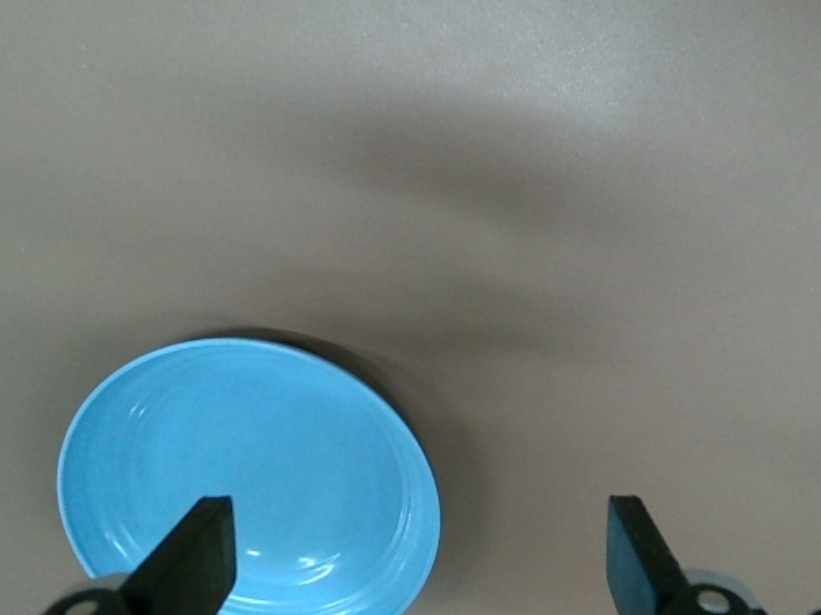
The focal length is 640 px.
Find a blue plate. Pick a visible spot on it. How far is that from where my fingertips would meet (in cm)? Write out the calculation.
Where the fingertips would meet: pixel (423, 510), depth: about 16.4 cm
Blue plate: pixel (267, 426), depth: about 33.4 cm
Forward = object depth - fingertip depth = 33.4 - 16.4 = 17.0 cm
Right of the fingertips: about -9.3 cm
Down from the fingertips: about 2.0 cm
Straight-line distance = sqrt(forward^2 + right^2 + down^2) = sqrt(17.0^2 + (-9.3)^2 + 2.0^2) = 19.5 cm
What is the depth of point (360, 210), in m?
0.307
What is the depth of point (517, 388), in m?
0.331
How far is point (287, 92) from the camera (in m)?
0.292
